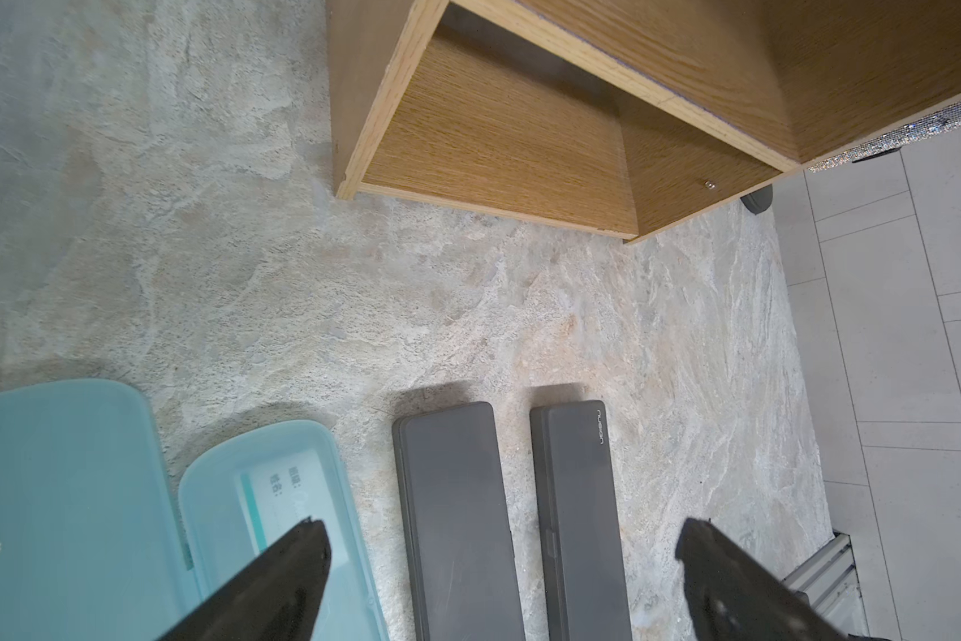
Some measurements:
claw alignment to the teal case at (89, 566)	Left 0.18 m, down 0.07 m
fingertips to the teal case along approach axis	0.04 m
